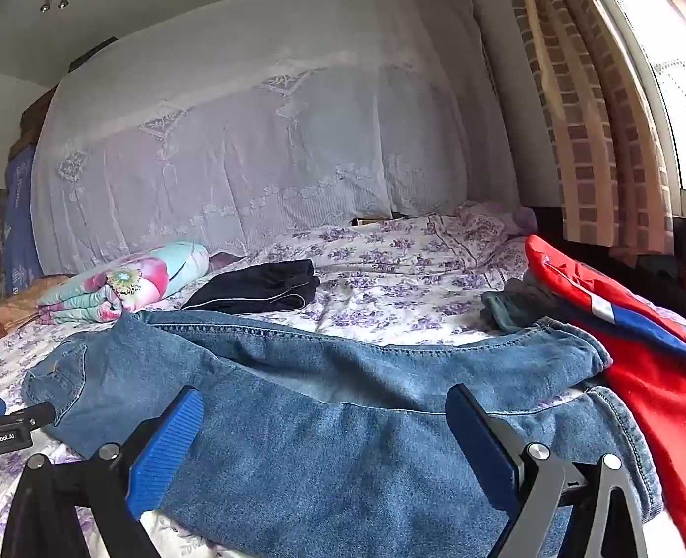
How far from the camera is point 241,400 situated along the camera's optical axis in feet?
0.689

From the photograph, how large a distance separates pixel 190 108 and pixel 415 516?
114.8 centimetres

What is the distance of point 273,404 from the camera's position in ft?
0.674

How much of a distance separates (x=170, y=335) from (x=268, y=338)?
93 mm

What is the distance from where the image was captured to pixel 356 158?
81.6 centimetres

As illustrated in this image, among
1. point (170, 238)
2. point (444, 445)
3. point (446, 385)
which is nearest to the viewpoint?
point (444, 445)

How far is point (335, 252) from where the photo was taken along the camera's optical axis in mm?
768

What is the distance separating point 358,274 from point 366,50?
75.4 cm

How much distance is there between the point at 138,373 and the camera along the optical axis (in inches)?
8.63

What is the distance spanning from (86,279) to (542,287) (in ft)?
2.969

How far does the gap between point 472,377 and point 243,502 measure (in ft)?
0.676

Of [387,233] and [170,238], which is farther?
[170,238]

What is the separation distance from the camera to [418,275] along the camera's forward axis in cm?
65.7

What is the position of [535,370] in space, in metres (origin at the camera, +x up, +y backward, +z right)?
(-0.074, -0.214, 0.167)

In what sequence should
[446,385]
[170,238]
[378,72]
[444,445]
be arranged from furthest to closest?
[170,238] → [378,72] → [446,385] → [444,445]

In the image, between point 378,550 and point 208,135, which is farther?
point 208,135

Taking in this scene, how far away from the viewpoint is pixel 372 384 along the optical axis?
23.5cm

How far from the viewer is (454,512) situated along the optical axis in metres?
0.113

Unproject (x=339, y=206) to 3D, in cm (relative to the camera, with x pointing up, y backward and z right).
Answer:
(20.5, -84.7, -0.8)

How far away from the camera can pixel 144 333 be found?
22.7 centimetres

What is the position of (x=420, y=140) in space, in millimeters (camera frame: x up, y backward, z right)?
(411, -813, 231)

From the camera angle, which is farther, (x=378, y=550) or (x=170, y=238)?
(x=170, y=238)

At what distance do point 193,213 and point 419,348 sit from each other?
0.875m
